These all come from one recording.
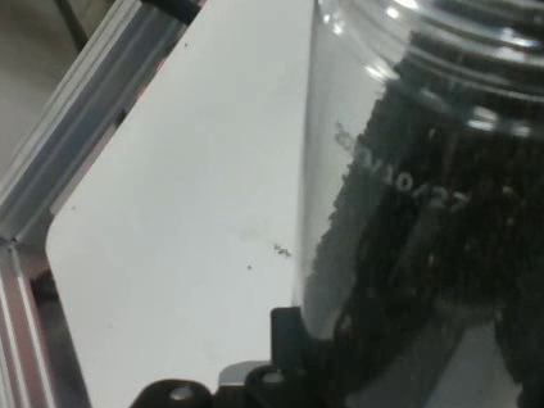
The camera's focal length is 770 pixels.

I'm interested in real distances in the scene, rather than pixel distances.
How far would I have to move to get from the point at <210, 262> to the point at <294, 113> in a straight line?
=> Somewhere around 12.6 cm.
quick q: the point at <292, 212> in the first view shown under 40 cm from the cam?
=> no
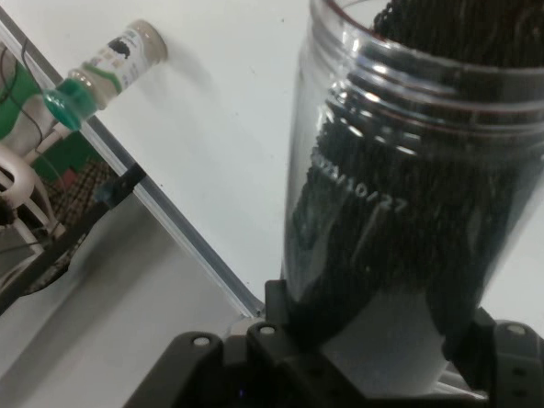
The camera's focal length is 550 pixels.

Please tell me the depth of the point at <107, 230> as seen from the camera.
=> 221.8 cm or so.
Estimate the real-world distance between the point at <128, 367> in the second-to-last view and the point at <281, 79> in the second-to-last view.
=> 25.4 cm
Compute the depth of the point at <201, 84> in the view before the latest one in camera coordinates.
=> It's about 66.0 cm away.
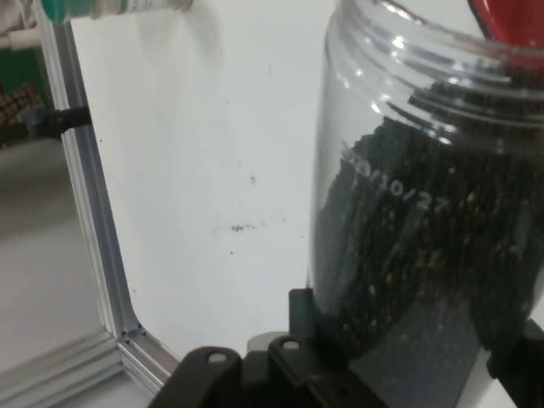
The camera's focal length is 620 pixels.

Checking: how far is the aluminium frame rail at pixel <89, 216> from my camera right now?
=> It's 96.6 cm away.
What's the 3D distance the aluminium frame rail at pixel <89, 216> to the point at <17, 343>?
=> About 39.2 cm.
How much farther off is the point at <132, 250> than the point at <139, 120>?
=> The point at <132, 250> is farther by 12.8 cm.
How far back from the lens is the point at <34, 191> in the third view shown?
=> Its depth is about 193.6 cm.
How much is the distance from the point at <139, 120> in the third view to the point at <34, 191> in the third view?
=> They're about 144.8 cm apart.
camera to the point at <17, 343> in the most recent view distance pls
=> Roughly 120.0 cm from the viewpoint.
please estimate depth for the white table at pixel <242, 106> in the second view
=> 45.9 cm.
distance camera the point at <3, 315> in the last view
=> Looks like 130.3 cm.
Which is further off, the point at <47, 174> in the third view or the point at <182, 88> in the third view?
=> That would be the point at <47, 174> in the third view.
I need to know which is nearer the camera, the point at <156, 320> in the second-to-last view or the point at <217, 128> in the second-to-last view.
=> Pretty sure it's the point at <217, 128> in the second-to-last view.
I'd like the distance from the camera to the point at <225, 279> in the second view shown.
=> Its depth is about 103.0 cm.
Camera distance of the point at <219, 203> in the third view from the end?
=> It's roughly 59.3 cm from the lens.
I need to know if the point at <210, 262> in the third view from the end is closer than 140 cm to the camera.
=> yes
